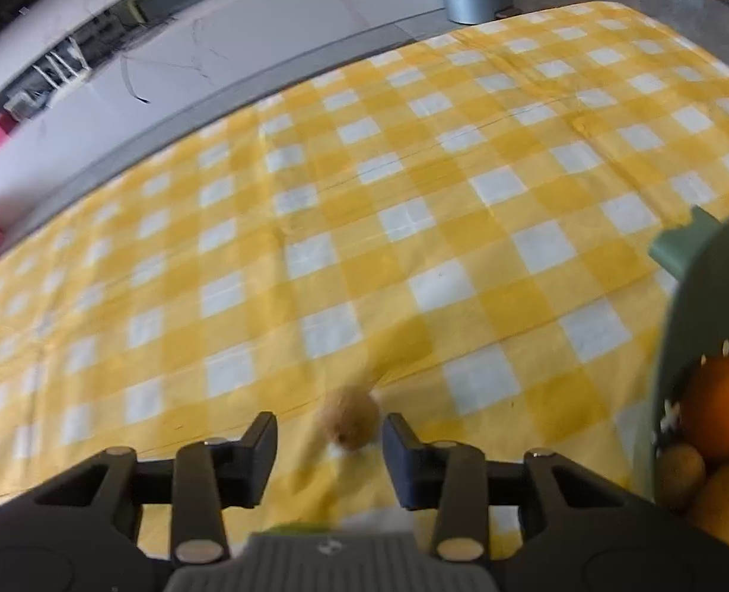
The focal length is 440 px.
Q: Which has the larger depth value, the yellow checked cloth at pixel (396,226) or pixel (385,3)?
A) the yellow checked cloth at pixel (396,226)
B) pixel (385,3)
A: B
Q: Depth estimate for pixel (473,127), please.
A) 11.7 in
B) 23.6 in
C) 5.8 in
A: A
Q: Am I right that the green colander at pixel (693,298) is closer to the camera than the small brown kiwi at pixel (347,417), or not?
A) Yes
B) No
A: A
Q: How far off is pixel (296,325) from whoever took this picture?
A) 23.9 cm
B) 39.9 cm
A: A
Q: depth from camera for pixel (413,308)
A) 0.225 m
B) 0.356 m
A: A
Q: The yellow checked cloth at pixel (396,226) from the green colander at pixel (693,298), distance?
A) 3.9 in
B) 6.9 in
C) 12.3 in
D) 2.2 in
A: B
